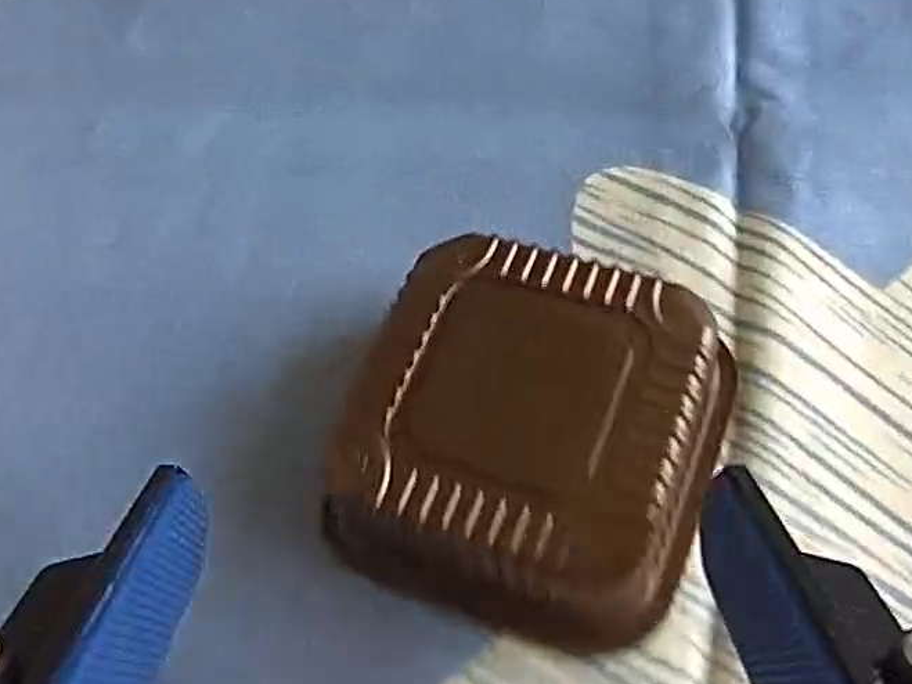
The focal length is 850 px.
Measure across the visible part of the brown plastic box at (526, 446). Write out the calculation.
True size ~ 6.8 cm
Edge pixels: (470, 617), (589, 259)
Size in pixels = sqrt((589 - 470)**2 + (617 - 259)**2) = 377 px
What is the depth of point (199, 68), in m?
0.229
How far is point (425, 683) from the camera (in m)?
0.140
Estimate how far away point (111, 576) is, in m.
0.089
